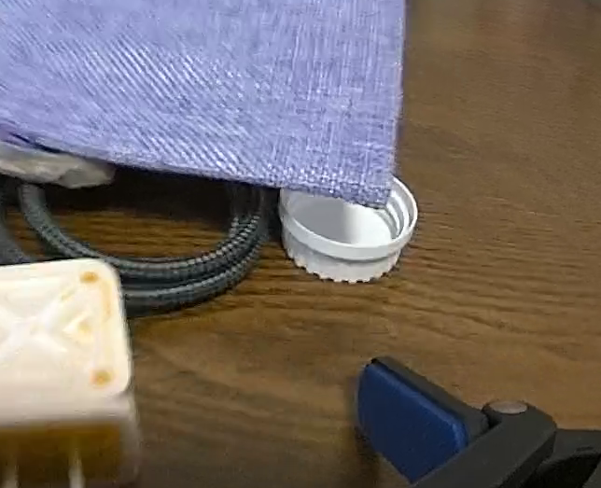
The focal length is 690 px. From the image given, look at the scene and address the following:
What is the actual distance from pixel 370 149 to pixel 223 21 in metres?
0.063

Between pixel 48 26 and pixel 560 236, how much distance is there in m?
0.183

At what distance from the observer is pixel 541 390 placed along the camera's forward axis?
17.7 cm

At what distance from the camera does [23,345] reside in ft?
0.412

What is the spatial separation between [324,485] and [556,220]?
0.136 m

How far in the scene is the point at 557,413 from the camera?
0.171 m

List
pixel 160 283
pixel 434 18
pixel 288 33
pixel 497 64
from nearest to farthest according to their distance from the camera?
pixel 160 283 → pixel 288 33 → pixel 497 64 → pixel 434 18

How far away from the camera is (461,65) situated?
0.325 meters

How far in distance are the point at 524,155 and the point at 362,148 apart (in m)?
0.117

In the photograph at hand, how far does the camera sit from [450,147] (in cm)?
26.4

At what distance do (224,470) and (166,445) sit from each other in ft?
0.047

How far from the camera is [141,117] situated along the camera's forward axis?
18.1cm

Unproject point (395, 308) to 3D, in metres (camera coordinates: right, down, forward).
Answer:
(0.027, 0.018, 0.194)

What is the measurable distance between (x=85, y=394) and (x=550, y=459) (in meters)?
0.080

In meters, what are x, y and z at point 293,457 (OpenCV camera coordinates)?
(0.000, 0.048, 0.153)

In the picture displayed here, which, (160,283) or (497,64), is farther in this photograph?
(497,64)

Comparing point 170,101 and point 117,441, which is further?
point 170,101

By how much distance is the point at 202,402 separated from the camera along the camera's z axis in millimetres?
162

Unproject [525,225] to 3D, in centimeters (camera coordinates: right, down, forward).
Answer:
(7.9, -0.5, 23.3)

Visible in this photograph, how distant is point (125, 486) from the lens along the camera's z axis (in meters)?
0.141

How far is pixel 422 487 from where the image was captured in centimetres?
7.7

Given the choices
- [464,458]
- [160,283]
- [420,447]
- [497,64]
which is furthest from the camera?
[497,64]

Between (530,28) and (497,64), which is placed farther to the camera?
(530,28)
